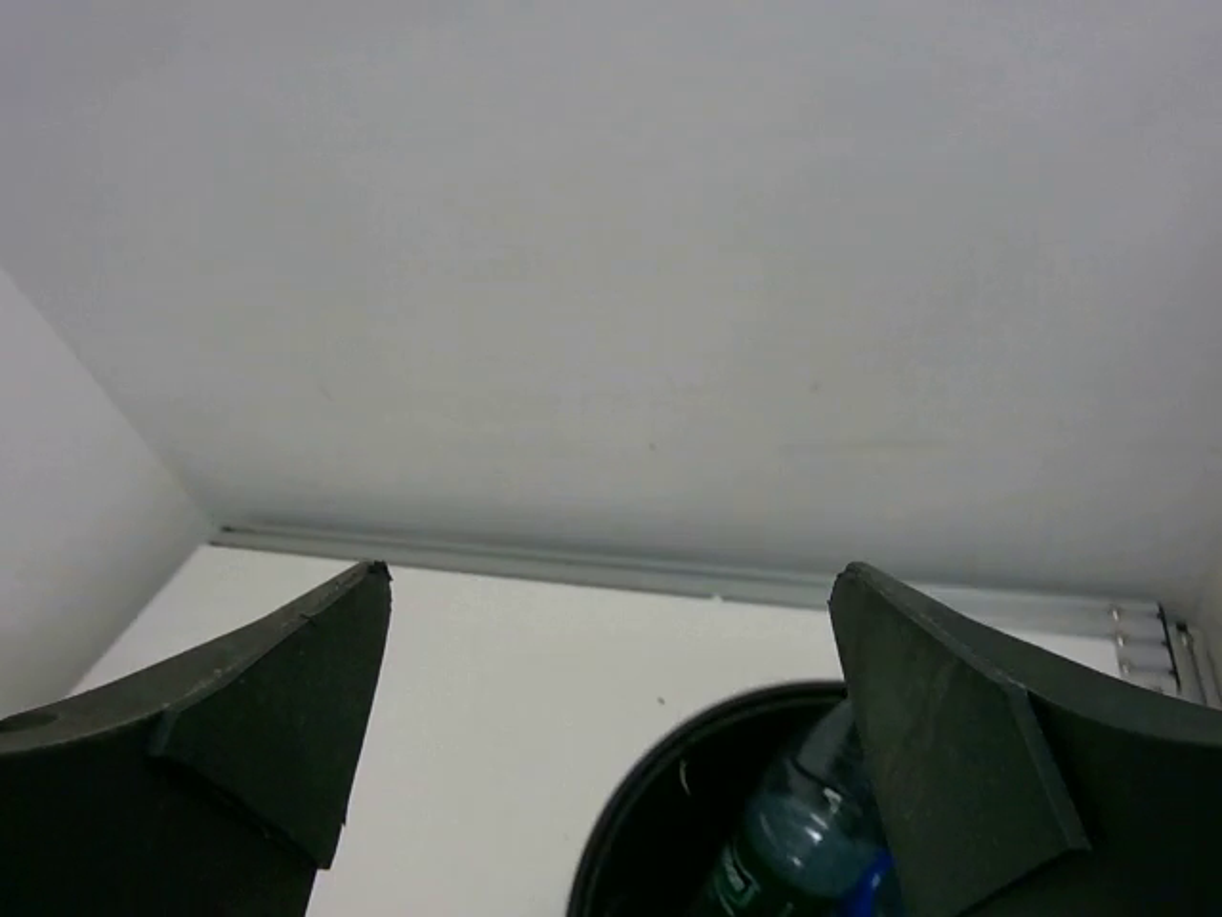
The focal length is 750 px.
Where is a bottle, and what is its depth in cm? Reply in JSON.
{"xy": [808, 839], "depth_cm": 35.7}
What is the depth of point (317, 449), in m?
0.95
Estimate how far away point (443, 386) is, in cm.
80.7
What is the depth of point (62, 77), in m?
0.69
